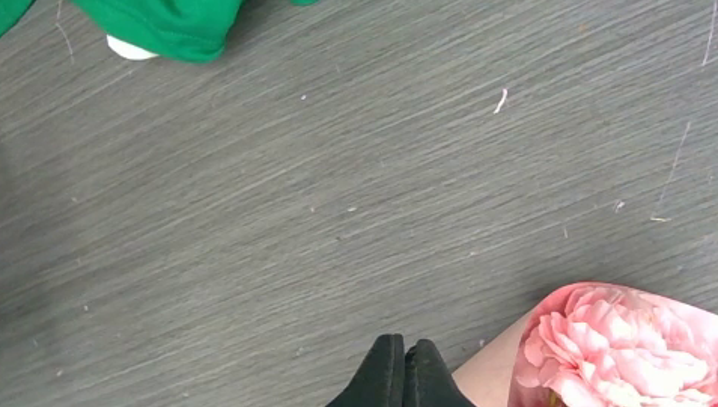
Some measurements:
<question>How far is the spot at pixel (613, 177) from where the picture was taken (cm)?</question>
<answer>It's about 27.9 cm away.</answer>
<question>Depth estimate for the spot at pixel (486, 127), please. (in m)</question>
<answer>The camera is 0.303 m from the spot at pixel (486, 127).</answer>
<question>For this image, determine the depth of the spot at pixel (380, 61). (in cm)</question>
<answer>That's 32.8 cm.</answer>
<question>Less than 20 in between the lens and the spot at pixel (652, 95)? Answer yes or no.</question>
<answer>yes</answer>
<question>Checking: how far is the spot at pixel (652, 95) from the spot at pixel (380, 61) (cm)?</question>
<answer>My estimate is 12.8 cm.</answer>
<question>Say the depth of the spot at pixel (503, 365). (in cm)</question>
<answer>Around 23.4 cm.</answer>
